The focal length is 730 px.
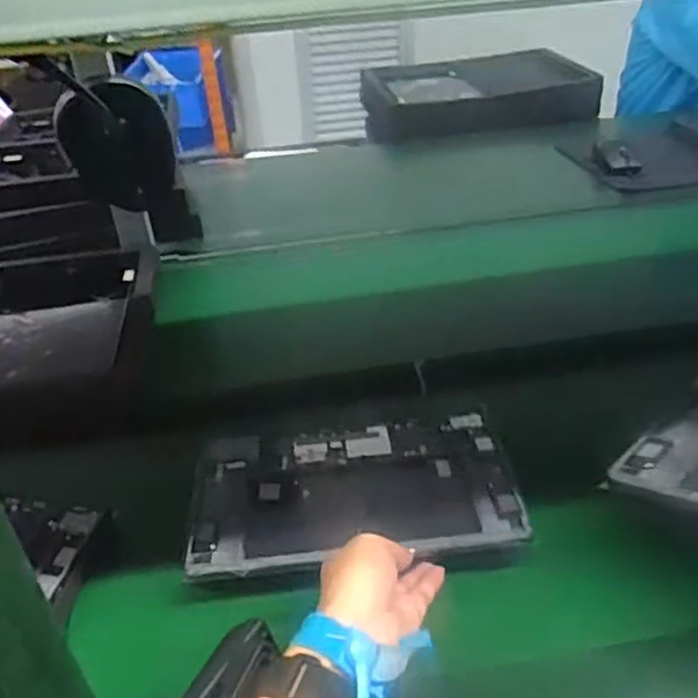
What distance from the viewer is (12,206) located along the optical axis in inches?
38.24

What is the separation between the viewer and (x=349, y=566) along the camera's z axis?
0.416 metres

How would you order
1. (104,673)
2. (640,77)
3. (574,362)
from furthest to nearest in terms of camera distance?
(640,77) > (574,362) > (104,673)

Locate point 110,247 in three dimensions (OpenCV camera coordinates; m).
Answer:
(-0.321, -0.137, 0.986)

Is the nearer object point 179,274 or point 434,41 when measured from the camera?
point 179,274

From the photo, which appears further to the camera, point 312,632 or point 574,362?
point 574,362

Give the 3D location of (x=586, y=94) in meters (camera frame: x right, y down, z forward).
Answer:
(0.479, -0.514, 1.479)

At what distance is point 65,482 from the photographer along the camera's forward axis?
2.117 feet

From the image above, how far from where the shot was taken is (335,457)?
24.92 inches

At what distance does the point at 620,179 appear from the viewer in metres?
1.162

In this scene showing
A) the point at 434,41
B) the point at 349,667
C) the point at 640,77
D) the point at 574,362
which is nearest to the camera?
the point at 349,667

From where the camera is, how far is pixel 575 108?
1493 millimetres

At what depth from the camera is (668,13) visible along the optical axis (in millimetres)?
1506

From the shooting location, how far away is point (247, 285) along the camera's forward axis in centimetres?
98.6

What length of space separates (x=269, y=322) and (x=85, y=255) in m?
0.265

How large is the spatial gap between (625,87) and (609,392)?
4.051 ft

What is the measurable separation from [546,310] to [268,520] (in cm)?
57.1

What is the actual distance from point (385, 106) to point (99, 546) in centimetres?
116.5

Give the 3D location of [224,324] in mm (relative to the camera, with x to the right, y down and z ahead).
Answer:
(-160, -32, 940)

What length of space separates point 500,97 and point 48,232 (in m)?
0.941

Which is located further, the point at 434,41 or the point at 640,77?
the point at 434,41

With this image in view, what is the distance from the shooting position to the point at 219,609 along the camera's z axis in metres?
0.525

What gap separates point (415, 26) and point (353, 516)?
8.207ft
